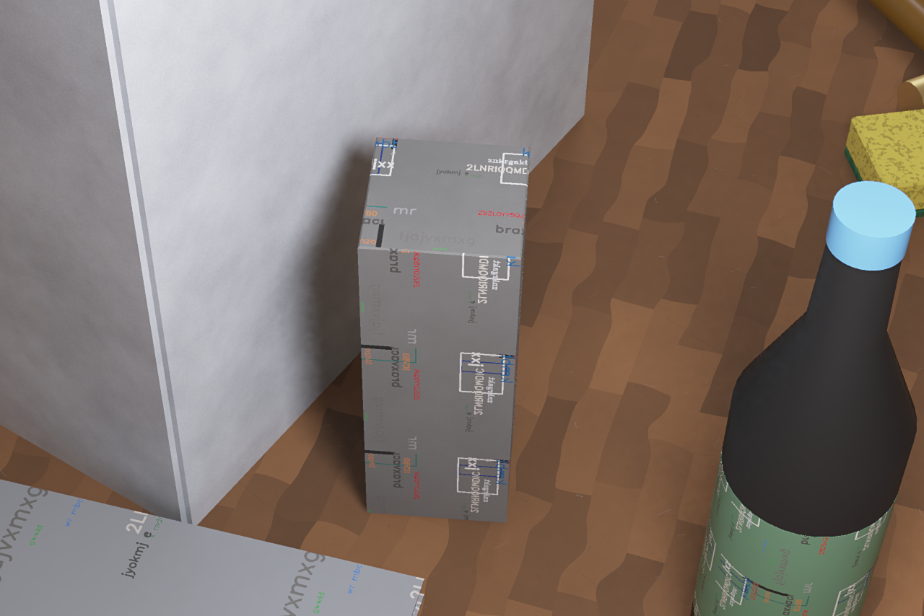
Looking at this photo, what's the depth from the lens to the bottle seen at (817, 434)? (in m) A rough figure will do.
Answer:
roughly 0.73 m
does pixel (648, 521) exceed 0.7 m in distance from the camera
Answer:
yes
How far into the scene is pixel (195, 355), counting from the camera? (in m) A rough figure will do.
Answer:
roughly 0.87 m
